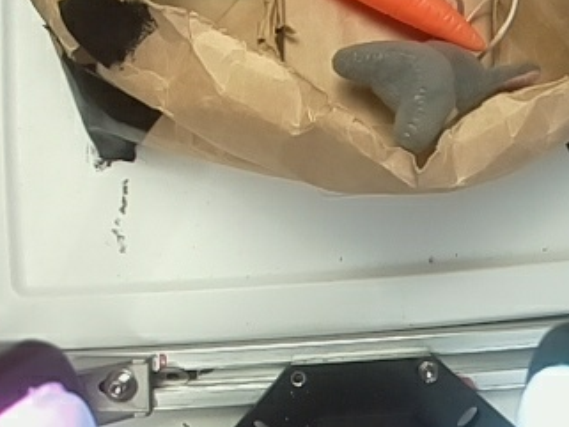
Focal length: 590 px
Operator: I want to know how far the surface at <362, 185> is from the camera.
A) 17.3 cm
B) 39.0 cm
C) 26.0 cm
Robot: A) 17.3 cm
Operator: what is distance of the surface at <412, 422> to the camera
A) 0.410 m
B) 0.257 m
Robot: B) 0.257 m
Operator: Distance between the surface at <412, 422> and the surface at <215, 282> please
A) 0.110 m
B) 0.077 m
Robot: A) 0.110 m
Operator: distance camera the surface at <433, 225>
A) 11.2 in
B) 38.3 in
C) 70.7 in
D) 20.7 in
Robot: A) 11.2 in
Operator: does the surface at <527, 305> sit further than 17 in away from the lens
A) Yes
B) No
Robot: B) No
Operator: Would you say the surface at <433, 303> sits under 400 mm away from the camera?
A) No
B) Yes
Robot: B) Yes
